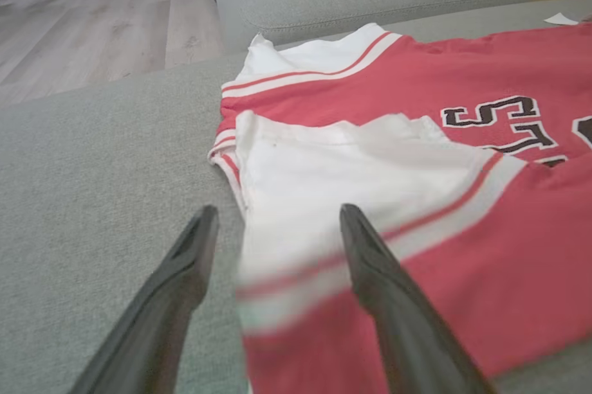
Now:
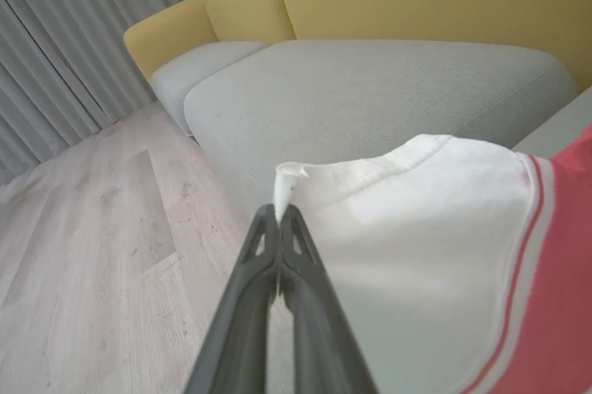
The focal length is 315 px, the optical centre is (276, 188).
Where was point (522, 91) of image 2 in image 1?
[476, 0]
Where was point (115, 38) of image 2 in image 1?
out of view
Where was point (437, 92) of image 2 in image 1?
out of view
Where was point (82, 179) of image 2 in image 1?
[100, 7]
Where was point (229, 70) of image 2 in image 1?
out of view
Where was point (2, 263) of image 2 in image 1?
[8, 54]
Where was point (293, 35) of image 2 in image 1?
out of view
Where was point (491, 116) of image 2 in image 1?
[439, 8]
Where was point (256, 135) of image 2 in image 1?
out of view
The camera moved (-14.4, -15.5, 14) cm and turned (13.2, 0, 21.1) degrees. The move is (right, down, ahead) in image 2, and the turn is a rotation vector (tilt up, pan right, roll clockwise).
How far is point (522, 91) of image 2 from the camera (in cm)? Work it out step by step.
In image 1: (476, 0)
Lens distortion: too large to triangulate
Depth by eye ≈ 46.3 cm
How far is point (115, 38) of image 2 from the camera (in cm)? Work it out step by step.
In image 1: out of view, so can't triangulate
Depth by eye ≈ 282.0 cm
